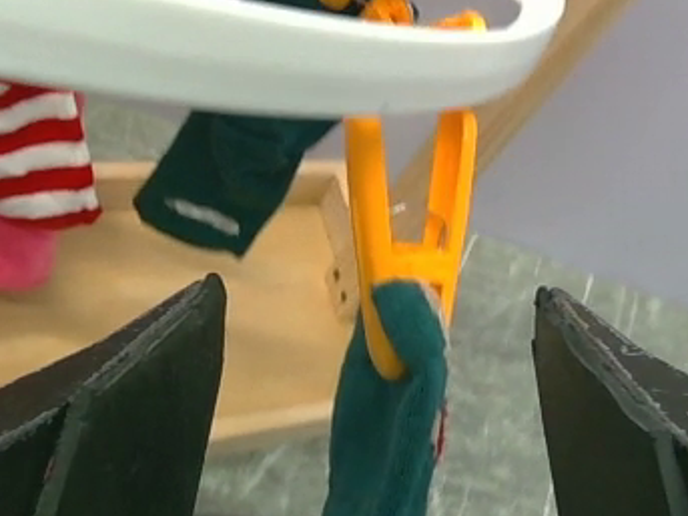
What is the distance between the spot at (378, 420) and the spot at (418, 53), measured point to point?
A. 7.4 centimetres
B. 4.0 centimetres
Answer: A.
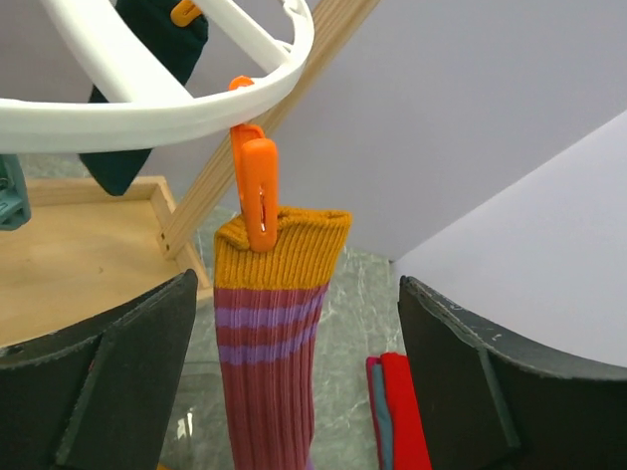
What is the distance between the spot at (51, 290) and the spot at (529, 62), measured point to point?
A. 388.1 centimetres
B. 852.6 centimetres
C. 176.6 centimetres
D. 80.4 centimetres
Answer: D.
